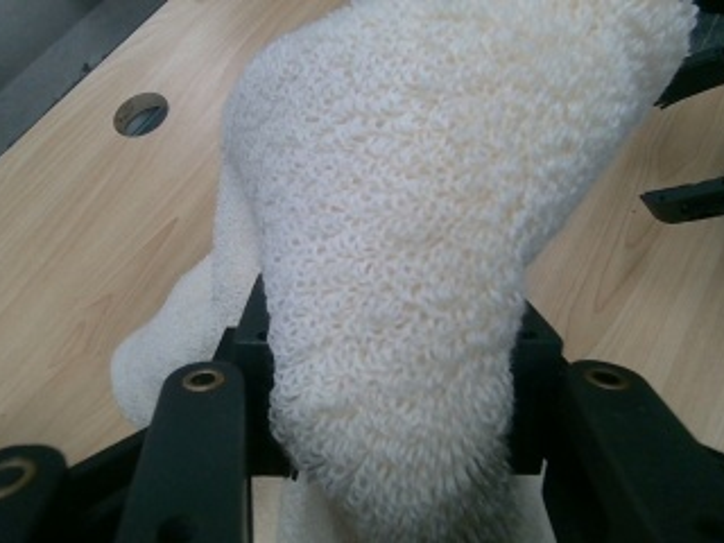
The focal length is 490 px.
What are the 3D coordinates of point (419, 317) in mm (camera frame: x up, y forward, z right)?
(-7, 74, 8)

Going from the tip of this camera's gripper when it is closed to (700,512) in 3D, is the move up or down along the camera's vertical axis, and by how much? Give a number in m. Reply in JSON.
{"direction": "down", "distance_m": 0.017}

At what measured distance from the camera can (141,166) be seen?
14.90 inches

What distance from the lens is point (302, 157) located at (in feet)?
0.27

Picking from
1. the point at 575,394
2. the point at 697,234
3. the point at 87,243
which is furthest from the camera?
the point at 87,243

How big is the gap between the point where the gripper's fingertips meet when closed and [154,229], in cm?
28.6

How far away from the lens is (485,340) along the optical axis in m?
0.07

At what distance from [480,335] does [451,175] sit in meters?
0.02

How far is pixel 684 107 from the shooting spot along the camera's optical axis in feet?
1.19

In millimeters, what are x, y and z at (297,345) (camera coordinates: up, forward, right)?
(-11, 76, -10)

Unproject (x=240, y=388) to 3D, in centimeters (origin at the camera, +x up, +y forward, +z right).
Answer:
(-1.7, 6.9, -1.7)

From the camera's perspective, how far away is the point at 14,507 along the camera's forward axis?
4.9 centimetres

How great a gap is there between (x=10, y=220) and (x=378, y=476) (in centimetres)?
41.1

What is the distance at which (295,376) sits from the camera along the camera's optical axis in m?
0.07

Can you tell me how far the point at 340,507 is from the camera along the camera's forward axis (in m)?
0.08

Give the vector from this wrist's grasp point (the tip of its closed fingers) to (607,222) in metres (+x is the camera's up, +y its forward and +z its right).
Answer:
(0.039, 0.214, 0.156)

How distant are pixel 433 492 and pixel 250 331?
38 millimetres

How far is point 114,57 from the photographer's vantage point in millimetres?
438

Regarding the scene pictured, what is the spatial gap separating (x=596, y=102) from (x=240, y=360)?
0.222 feet

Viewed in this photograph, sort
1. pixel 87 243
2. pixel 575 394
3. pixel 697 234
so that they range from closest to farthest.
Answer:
pixel 575 394 → pixel 697 234 → pixel 87 243

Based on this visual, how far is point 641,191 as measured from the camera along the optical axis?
13.22 inches

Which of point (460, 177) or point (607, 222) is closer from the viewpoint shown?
point (460, 177)

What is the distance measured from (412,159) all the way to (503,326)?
0.03 metres

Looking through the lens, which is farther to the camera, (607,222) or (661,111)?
(661,111)

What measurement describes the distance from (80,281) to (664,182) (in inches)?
16.00

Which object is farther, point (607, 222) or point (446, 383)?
point (607, 222)

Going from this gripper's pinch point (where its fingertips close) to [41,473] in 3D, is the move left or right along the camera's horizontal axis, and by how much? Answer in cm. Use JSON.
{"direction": "left", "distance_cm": 3.8}
